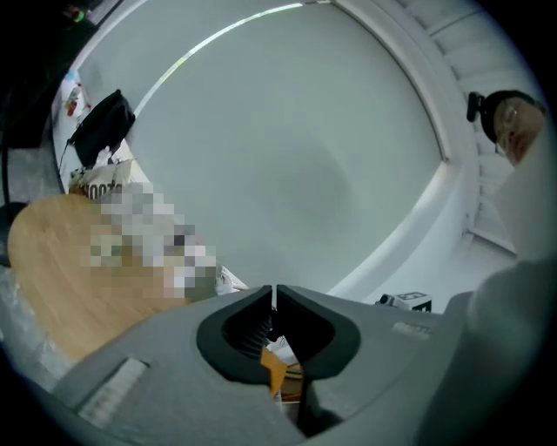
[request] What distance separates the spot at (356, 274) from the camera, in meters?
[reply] Looks like 0.782 meters.
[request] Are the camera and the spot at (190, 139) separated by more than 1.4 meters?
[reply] nope
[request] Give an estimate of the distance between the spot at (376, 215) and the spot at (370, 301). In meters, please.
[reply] 0.537 meters
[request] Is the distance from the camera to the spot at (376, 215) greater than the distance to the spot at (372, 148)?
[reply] yep
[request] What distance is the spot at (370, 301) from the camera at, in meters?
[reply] The camera is 0.614 meters from the spot at (370, 301).
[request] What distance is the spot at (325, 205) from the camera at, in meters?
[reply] Approximately 0.684 meters.
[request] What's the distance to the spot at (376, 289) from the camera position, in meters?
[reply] Approximately 0.619 meters.
